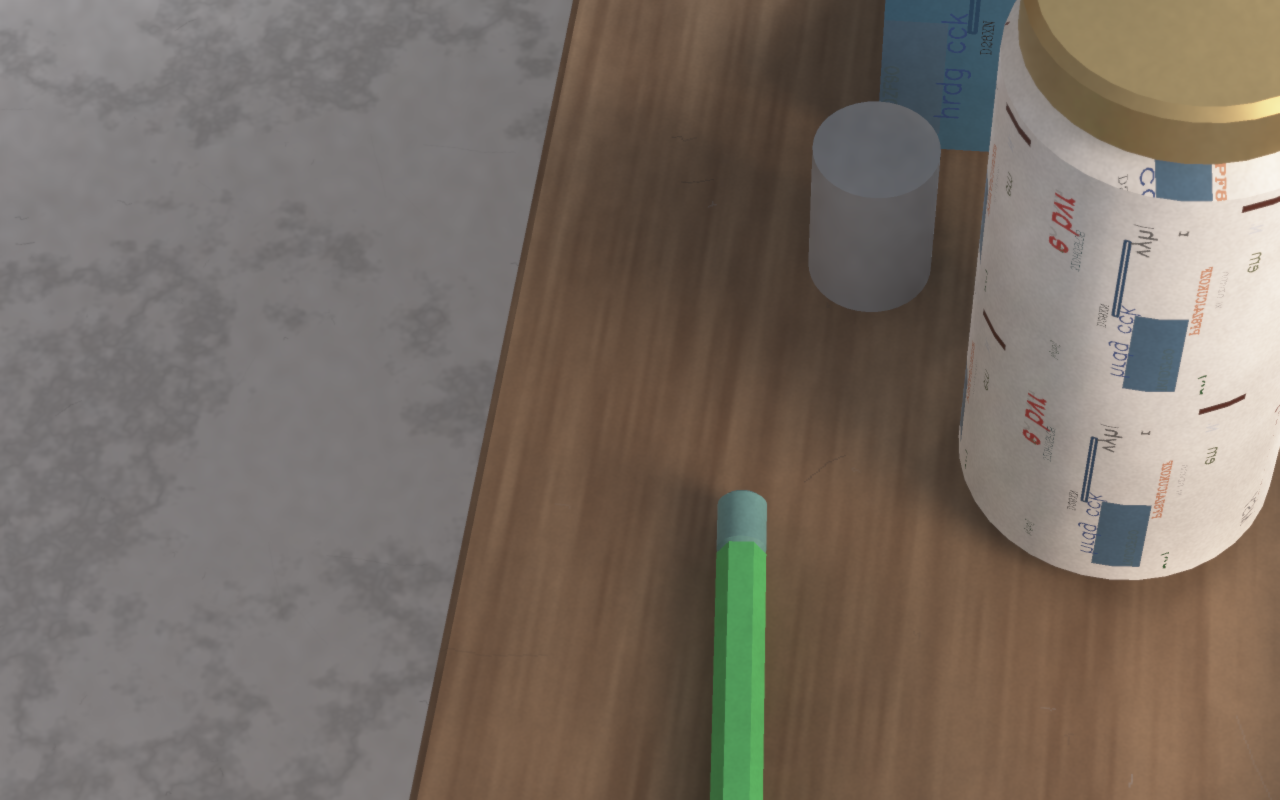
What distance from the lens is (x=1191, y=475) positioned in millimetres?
611

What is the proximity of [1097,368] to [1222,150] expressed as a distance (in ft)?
0.214

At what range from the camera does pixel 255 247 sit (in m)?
1.877

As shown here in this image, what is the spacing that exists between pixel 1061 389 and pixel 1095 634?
2.70 inches

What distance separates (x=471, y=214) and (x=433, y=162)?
5.0 cm

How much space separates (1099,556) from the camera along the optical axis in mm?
635

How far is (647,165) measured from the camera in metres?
0.719

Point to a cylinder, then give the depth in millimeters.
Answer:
(873, 205), 662 millimeters

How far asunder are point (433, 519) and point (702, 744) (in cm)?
113.6

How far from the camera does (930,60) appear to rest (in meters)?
0.695

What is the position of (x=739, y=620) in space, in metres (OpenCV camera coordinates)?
(0.021, 0.046, 0.632)

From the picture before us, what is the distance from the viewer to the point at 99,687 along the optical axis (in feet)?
5.550

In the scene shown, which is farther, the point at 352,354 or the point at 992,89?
the point at 352,354

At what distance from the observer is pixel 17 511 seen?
5.786ft

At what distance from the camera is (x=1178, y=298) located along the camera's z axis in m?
0.564

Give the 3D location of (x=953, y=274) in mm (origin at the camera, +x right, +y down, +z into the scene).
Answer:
(72, -29, 698)

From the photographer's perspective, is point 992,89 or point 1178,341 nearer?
point 1178,341
